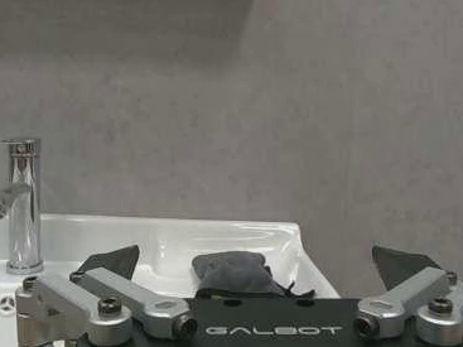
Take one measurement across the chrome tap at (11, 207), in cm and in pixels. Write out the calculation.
True size ≈ 18.8 cm
Edge pixels: (10, 139), (13, 273)
Size in the image = √((13 − 10)² + (273 − 139)²) = 134 px
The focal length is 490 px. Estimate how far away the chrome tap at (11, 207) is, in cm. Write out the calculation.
Depth = focal length × true size / size in the image = 490 × 18.8 / 134 = 68.7 cm
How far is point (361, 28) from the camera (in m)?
0.768
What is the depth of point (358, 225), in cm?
78.4
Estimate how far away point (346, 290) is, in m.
0.790
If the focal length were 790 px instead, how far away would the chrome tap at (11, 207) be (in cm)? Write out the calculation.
Depth = focal length × true size / size in the image = 790 × 18.8 / 134 = 110.8 cm
